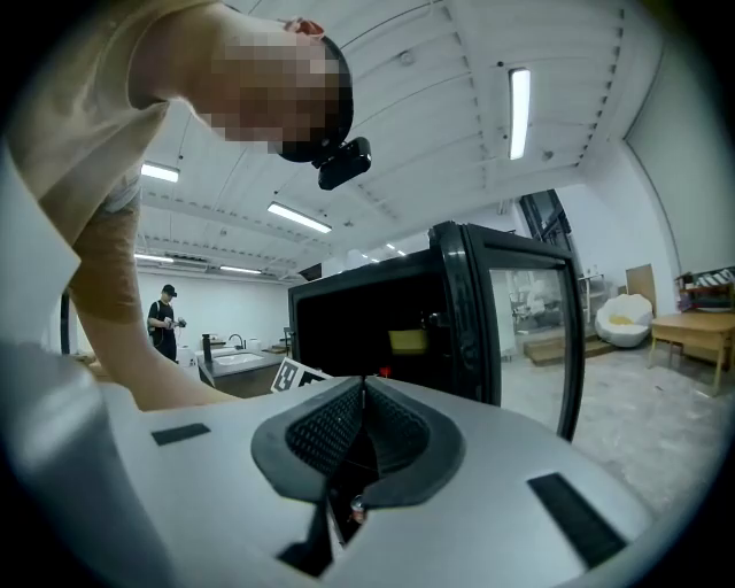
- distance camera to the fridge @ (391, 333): 0.43 metres
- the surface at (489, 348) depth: 0.15 metres
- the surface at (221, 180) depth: 1.78 metres
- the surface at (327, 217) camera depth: 3.21 metres
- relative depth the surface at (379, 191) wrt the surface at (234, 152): 1.20 metres
